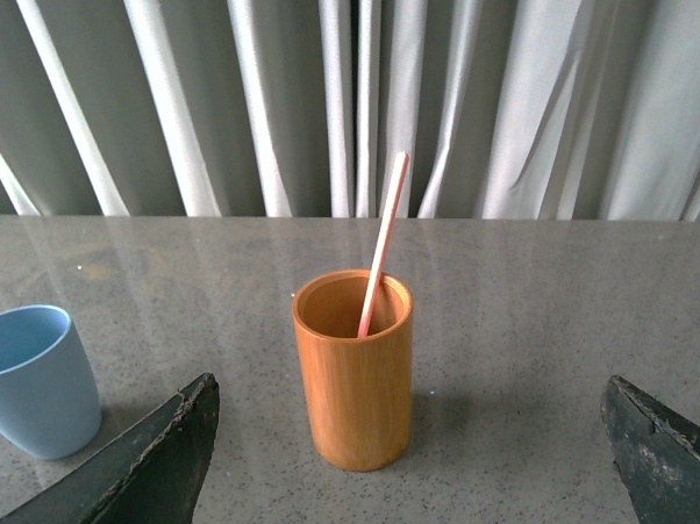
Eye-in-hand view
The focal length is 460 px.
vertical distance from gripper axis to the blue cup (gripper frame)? According to the wrist camera, the blue cup sits relative to the claw's center line at 168 mm down.
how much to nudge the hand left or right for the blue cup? In the left-right direction, the blue cup is displaced from the claw by 236 mm left.
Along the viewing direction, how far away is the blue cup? Along the camera's viewing axis, the blue cup is 324 mm out.
